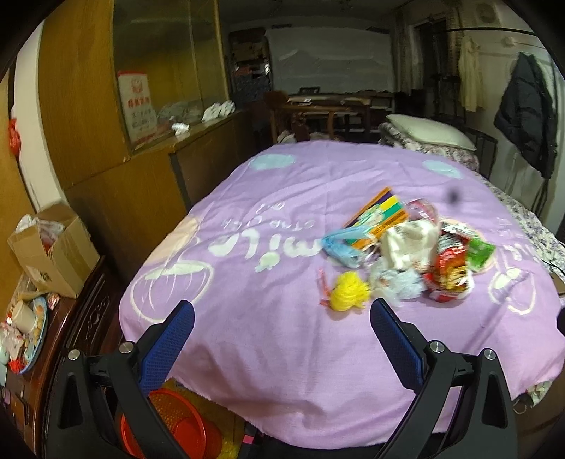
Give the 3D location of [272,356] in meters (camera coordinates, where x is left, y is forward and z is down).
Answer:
(0.013, 0.219, 0.131)

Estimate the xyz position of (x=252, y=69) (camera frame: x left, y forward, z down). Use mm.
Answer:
(497, 2637, -2704)

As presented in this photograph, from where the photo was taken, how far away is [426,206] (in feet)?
1.077

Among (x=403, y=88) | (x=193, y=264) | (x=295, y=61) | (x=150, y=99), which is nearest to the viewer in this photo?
(x=193, y=264)

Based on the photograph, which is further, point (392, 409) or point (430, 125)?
point (430, 125)

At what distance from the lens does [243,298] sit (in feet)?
0.928

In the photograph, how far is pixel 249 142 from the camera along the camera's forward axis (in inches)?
48.48

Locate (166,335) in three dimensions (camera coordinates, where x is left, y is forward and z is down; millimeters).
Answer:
(49, 75, 40)

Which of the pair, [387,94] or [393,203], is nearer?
[393,203]

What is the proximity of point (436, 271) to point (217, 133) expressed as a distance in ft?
2.588

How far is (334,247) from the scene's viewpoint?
313 millimetres

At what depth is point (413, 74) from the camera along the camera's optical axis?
195.1 centimetres

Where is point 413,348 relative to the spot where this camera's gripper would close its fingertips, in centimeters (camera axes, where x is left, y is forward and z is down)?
(-4.9, -6.7, 0.6)

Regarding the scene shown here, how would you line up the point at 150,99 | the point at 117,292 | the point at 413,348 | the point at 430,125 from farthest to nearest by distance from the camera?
1. the point at 430,125
2. the point at 117,292
3. the point at 150,99
4. the point at 413,348

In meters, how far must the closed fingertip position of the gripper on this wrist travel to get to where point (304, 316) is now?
0.139

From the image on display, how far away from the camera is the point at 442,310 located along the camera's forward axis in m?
0.221

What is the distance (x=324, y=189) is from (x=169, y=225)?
433mm

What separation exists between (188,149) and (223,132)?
1.107 ft

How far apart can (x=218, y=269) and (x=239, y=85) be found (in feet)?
11.751

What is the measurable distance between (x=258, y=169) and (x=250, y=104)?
9.853 feet

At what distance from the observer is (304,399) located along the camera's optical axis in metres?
0.182

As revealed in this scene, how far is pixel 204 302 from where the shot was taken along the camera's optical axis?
281 millimetres

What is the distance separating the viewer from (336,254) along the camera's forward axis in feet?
1.012

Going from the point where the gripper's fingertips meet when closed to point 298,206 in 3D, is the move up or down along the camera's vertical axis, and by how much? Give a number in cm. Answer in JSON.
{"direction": "up", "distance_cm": 10.3}

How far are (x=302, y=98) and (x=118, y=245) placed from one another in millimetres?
1806

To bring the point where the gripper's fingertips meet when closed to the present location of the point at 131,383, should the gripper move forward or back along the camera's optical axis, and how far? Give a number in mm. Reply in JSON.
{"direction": "back", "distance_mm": 87}

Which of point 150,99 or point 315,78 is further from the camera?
point 315,78
